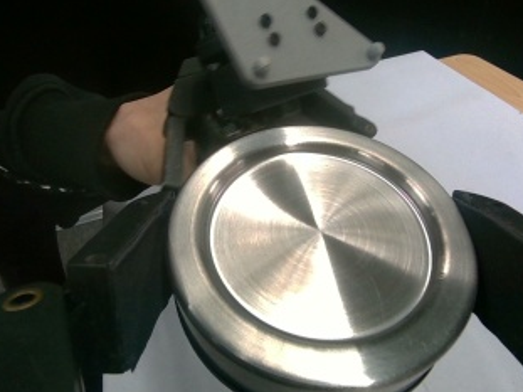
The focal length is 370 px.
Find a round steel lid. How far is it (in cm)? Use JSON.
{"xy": [322, 256], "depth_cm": 7.5}
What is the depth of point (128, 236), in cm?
6.9
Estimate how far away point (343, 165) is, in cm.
8.6
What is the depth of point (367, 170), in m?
0.086
